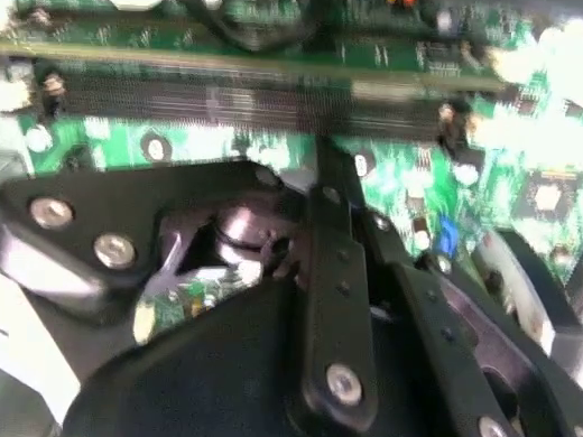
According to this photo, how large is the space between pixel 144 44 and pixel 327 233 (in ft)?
0.224

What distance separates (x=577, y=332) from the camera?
0.370ft

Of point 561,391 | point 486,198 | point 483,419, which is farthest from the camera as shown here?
point 486,198

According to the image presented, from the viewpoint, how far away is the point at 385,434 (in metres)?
0.067

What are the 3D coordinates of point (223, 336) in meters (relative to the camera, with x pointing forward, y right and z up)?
(0.071, -0.011, -0.019)

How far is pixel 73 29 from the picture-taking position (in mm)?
119

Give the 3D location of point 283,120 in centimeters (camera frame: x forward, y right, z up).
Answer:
(14.8, -0.3, 3.3)

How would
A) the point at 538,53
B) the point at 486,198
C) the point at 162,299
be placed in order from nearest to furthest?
the point at 538,53 < the point at 486,198 < the point at 162,299

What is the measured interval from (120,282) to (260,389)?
0.026 metres

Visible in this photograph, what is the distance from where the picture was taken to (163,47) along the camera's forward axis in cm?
11.1

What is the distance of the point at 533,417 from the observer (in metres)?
0.089

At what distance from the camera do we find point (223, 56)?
0.106 m

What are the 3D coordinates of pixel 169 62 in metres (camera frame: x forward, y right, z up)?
(0.107, -0.030, 0.038)

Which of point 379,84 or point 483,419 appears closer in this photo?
point 483,419

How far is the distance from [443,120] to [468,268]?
5.1 centimetres

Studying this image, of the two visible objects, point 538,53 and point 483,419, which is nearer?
point 483,419

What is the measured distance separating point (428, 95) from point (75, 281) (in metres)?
0.120

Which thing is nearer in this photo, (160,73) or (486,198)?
(160,73)

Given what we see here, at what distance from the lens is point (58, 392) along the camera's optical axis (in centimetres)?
6.8

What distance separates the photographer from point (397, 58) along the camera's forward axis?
11.6 centimetres

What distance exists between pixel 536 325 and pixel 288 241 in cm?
6.9

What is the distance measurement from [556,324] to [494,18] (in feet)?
0.293

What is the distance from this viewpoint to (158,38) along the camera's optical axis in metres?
0.116
